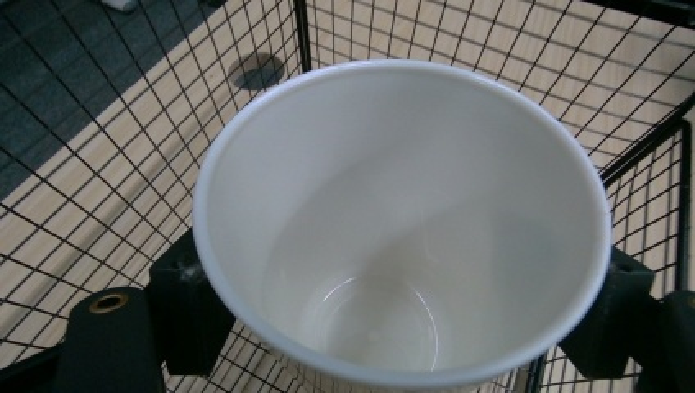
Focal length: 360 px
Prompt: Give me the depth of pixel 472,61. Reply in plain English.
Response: Around 33.0 cm.

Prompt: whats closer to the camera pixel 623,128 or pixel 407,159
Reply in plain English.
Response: Pixel 407,159.

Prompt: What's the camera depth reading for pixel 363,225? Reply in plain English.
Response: About 10.7 cm.

